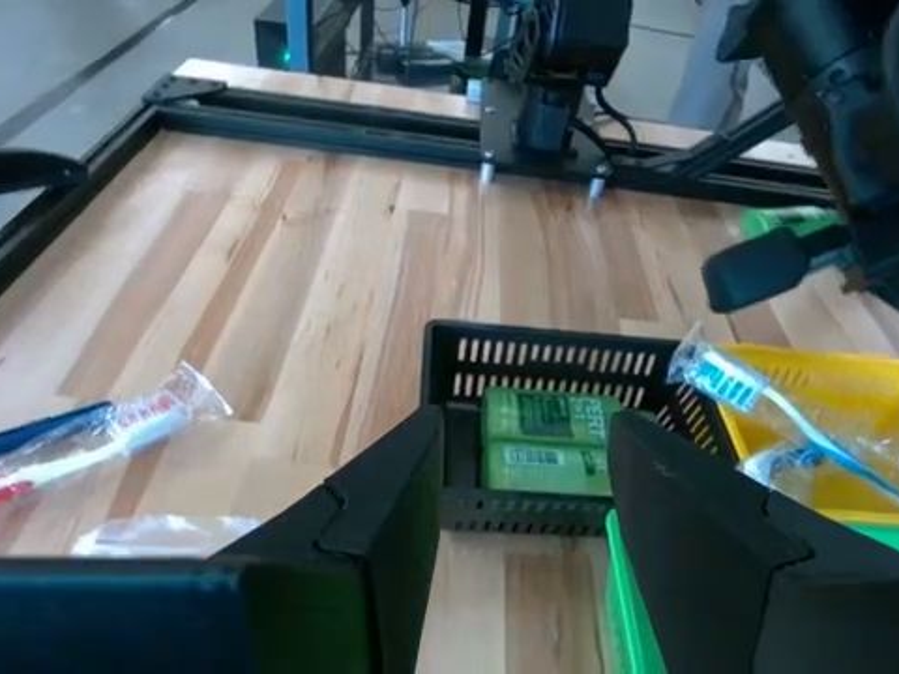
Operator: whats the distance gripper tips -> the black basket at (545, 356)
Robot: 24.2 cm
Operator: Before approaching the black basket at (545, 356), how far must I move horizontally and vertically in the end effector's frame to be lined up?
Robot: right 3.0 cm, then down 7.2 cm
